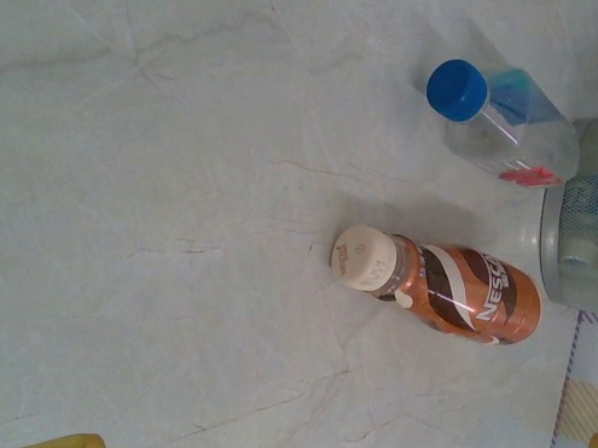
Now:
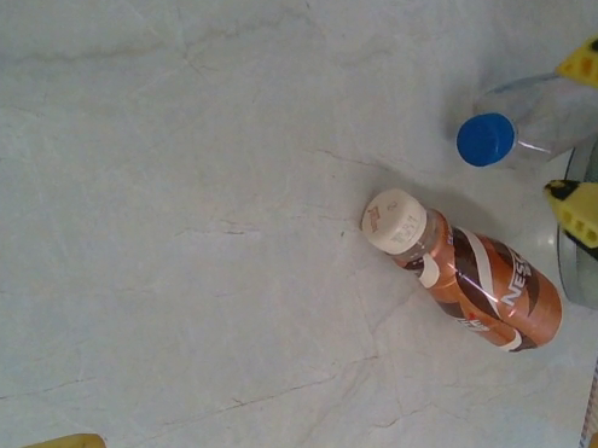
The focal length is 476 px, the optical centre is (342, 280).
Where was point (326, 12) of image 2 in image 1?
[293, 15]
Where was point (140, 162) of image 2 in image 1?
[86, 180]
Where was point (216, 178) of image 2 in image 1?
[173, 194]
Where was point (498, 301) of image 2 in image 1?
[471, 314]
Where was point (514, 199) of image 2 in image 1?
[488, 205]
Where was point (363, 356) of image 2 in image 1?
[332, 372]
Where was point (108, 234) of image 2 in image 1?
[50, 259]
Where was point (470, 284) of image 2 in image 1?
[443, 300]
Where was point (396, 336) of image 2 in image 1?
[368, 349]
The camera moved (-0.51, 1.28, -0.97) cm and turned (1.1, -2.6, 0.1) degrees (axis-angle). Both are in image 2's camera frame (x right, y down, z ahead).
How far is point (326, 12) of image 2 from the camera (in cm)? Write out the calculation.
Match in image 1: (293, 15)
Lens distortion: small
With the camera's turn undone = (293, 15) rotated by (-1.1, 2.6, -0.1) degrees = (315, 28)
Disparity in y = 28 - 12 = 16 px
Pixels from centre = 28 - 280 = -252 px
Depth = (focal length * move down - pixels from centre * move ahead) / disparity = (476 * 1.28 - (-252) * (-0.97)) / 16 = (609.28 - 244.44) / 16 = 364.84 / 16 = 22.8 cm
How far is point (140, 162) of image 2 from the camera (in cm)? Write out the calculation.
Match in image 1: (86, 180)
Lens distortion: small
With the camera's turn undone = (86, 180) rotated by (-1.1, 2.6, -0.1) degrees = (114, 192)
Disparity in y = 192 - 162 = 30 px
Pixels from centre = 192 - 280 = -88 px
Depth = (focal length * move down - pixels from centre * move ahead) / disparity = (476 * 1.28 - (-88) * (-0.97)) / 30 = (609.28 - 85.36) / 30 = 523.92 / 30 = 17.5 cm
